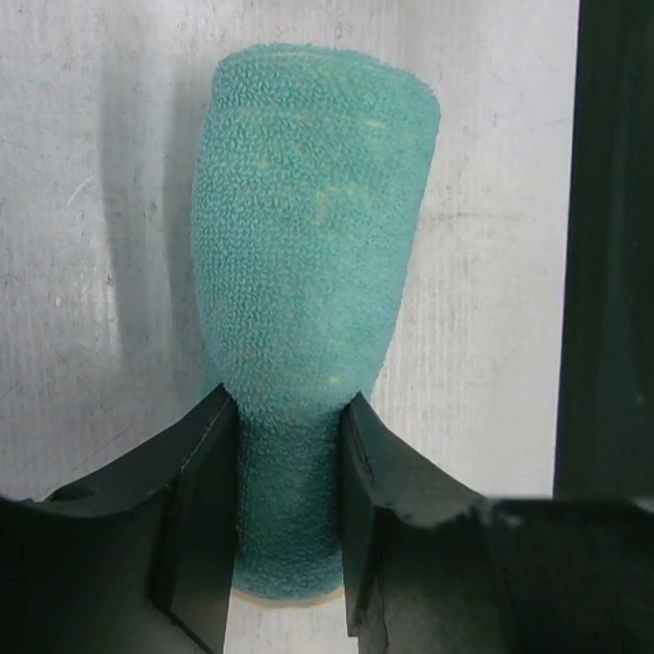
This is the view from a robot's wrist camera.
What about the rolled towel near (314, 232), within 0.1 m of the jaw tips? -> Yep
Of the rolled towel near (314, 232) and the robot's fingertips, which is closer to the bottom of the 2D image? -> The robot's fingertips
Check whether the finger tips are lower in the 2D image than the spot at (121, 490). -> Nope
